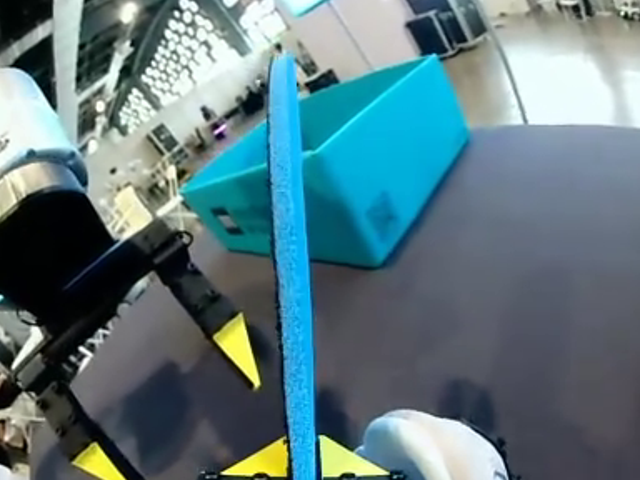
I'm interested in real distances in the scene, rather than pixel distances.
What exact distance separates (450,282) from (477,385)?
0.109 m

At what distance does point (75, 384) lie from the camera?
0.591 m

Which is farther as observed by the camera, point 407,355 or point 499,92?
point 499,92

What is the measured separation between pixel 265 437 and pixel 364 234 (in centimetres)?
21.2

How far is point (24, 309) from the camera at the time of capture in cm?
13.8

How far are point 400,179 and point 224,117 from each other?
6.590 m

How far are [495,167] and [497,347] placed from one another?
26.8 cm

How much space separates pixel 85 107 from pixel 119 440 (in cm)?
740.6

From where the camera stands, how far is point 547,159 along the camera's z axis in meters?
0.367

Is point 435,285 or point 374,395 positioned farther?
point 435,285

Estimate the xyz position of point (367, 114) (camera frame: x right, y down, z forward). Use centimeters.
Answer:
(4.8, -13.0, 34.2)

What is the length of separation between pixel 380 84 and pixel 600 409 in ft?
1.702

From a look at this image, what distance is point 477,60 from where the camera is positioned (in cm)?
390.4

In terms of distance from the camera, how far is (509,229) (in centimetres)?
31.2

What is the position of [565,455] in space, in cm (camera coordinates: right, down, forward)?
(14.8, 11.5, 13.8)

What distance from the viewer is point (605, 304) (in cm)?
19.7

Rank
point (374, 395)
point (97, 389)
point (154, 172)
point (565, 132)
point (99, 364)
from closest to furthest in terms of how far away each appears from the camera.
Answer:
1. point (374, 395)
2. point (565, 132)
3. point (97, 389)
4. point (99, 364)
5. point (154, 172)

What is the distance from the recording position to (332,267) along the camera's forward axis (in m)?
0.412

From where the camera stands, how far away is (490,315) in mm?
249

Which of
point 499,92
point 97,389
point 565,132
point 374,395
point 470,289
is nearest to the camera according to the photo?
point 374,395

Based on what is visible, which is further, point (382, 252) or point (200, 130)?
point (200, 130)

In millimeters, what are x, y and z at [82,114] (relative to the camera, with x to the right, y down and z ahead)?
(-4594, -2785, 5544)

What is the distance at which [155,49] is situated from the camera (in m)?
5.496
